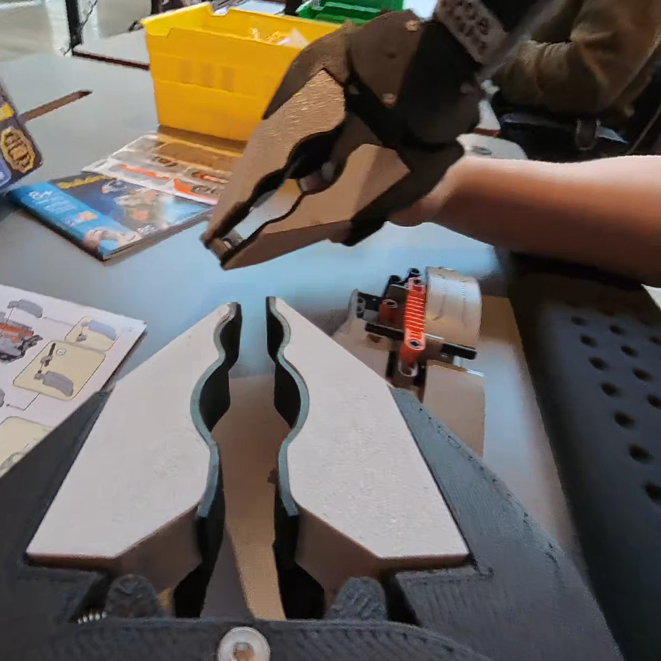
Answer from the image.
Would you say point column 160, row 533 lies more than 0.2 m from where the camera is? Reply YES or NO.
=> NO
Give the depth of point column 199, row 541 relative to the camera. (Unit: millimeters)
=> around 68 mm
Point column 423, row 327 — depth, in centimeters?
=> around 20.6 cm
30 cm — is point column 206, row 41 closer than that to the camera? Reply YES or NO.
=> NO
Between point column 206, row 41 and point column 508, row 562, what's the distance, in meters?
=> around 0.527 m
